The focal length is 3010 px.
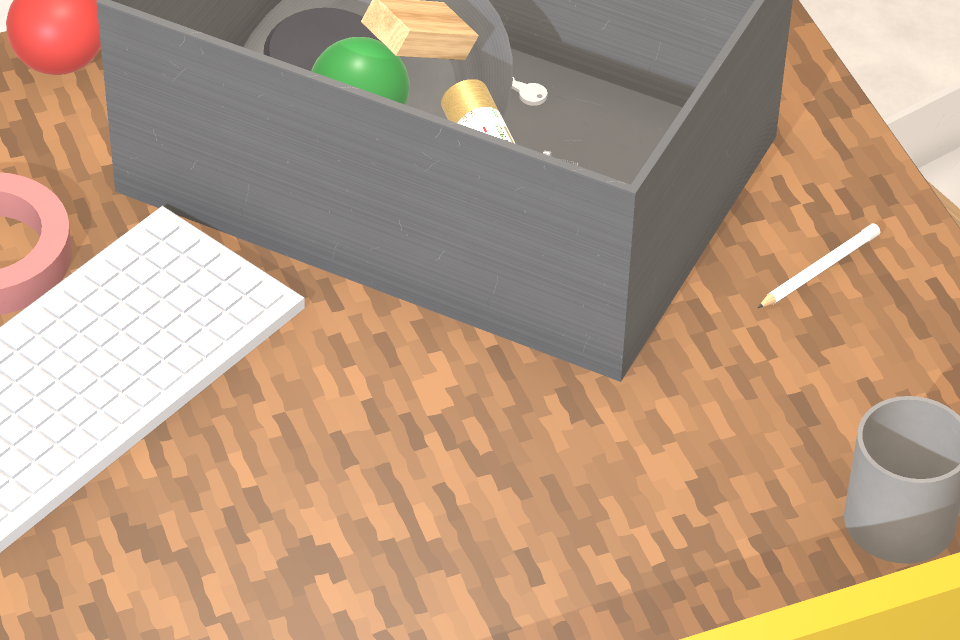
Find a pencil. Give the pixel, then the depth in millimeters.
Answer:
[821, 265], 2007 millimeters

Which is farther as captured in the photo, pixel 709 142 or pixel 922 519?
pixel 709 142

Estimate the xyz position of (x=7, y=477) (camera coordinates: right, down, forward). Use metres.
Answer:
(-0.292, 0.097, 1.861)

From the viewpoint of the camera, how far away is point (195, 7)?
6.753 ft

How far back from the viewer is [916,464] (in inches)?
73.84

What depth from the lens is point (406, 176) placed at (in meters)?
1.91

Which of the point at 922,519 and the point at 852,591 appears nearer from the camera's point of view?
the point at 852,591

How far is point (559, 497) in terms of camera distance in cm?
187.6

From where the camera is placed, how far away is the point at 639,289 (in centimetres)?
190.6

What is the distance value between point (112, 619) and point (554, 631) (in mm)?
265

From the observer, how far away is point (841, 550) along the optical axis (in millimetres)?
1851

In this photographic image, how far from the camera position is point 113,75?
1973 millimetres

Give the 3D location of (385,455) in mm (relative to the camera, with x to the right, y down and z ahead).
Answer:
(-60, 85, 1897)

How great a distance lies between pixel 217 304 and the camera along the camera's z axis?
1963mm

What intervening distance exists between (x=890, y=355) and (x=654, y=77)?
284 mm

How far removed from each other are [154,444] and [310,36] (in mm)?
321

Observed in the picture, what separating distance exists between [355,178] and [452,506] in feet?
0.74

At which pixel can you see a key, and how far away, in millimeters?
(530,92), 2122 millimeters
